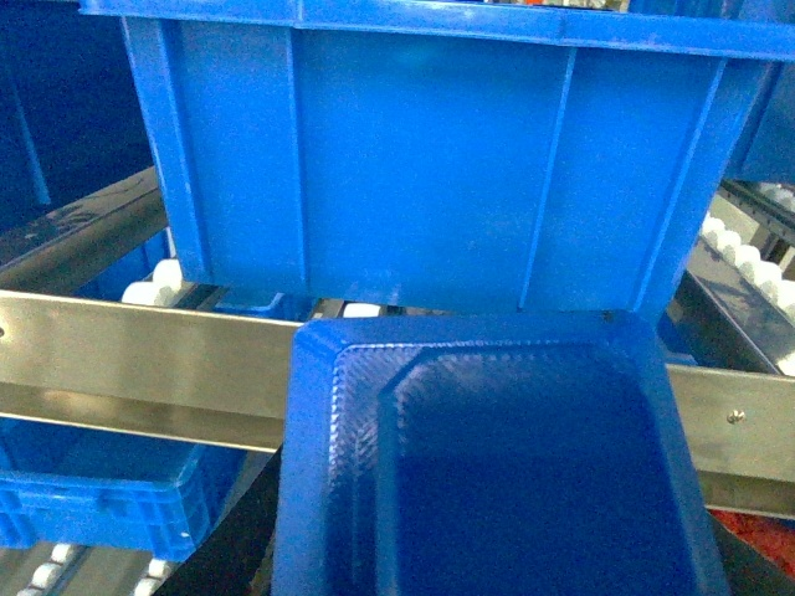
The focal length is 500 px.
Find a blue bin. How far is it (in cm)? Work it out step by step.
Pixel: (451, 155)
Opposite edges: (150, 141), (723, 169)
Span in pixels = √((723 - 150)² + (169 - 141)²) = 574 px
True span ≈ 29.6 cm
Distance = focal length · true span / span in pixels = 500 · 29.6 / 574 = 25.8 cm
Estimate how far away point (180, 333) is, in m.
0.286
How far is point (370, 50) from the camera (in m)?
0.230
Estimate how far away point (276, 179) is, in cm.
27.4
